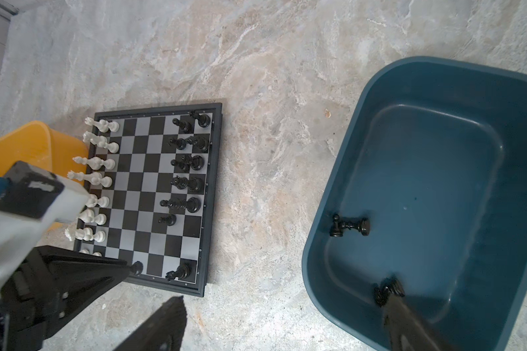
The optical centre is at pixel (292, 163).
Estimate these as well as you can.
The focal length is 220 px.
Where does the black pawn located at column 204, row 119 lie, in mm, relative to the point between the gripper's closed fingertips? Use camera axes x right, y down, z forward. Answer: (-113, -136, 222)
